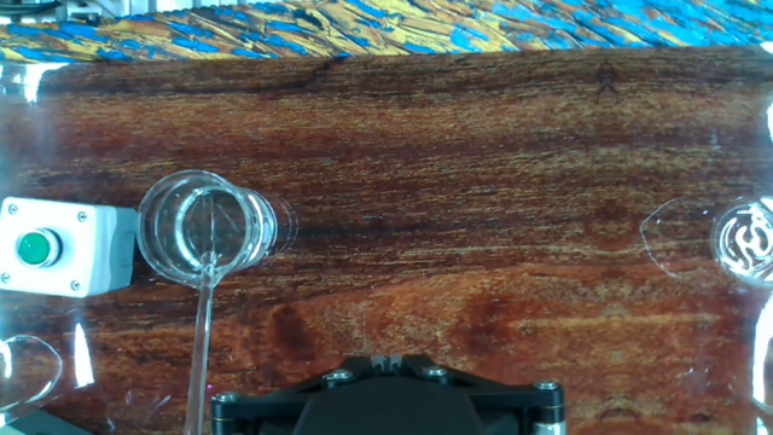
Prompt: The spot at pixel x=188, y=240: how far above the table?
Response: 0.031 m

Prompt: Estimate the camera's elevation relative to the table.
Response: 0.489 m

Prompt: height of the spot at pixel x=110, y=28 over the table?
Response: 0.017 m

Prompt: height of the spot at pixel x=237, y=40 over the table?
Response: 0.000 m

